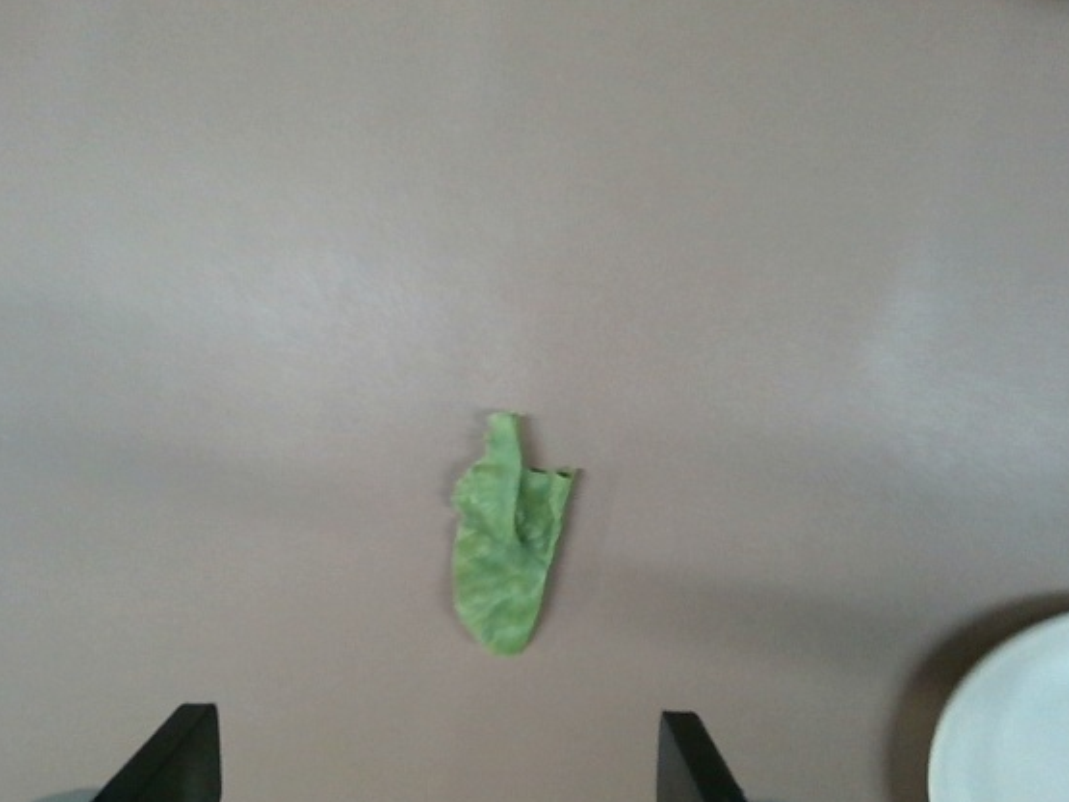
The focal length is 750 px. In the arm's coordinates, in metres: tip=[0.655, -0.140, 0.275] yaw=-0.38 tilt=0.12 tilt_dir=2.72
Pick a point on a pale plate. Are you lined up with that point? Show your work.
Pale plate: pixel (1014, 750)
Going straight down, the gripper lands at: (526, 535)
Offset right in the image ≈ 0.267 m
Offset up in the image ≈ -0.122 m
Image right, in the arm's axes = (cos(yaw), sin(yaw)) = (cos(-0.38), sin(-0.38)) = (0.929, -0.371)
Image up, in the arm's axes = (-sin(yaw), cos(yaw)) = (0.371, 0.929)
Move = offset right × image right + offset up × image up = 0.267 × (0.929, -0.371) + (-0.122) × (0.371, 0.929) = (0.203, -0.212) m
Goal = tip + move = (0.655, -0.140) + (0.203, -0.212) = (0.858, -0.352) m
Length of the move = √(0.203² + (-0.212)²) = 0.294 m
Lined up (within 0.02 m)? 0.294 ≥ 0.02, so no
